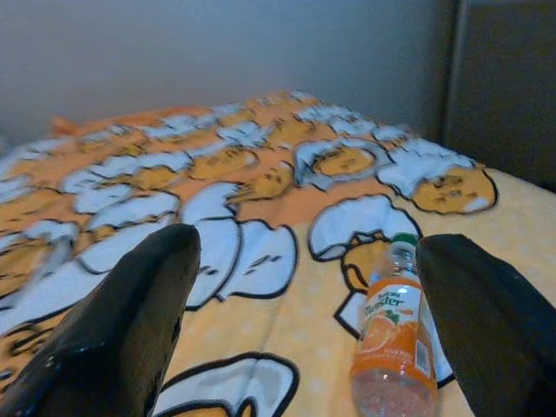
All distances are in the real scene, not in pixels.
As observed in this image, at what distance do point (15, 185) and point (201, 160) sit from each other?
15.79 inches

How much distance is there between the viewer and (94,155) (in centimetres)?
81.8

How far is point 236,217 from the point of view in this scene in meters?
0.458

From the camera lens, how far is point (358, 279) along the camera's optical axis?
13.11 inches

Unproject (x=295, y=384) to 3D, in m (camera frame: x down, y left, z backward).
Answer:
(0.125, -0.010, -0.252)

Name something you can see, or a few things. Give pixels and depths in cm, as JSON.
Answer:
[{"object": "bottle", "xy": [396, 343], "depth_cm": 23.4}]

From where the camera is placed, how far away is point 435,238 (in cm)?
9.9

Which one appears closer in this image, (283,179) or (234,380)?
(234,380)

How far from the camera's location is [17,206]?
62.7cm

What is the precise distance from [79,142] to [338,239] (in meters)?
0.824

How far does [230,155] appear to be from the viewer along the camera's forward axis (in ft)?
2.258

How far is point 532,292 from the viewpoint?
2.67 inches

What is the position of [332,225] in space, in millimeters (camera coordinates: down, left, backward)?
(19, -59, -414)

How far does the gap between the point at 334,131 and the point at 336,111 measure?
159 millimetres

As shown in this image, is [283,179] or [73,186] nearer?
[283,179]

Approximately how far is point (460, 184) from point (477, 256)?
16.90 inches

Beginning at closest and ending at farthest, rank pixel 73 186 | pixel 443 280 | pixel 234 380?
pixel 443 280
pixel 234 380
pixel 73 186

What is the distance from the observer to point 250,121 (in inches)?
35.12
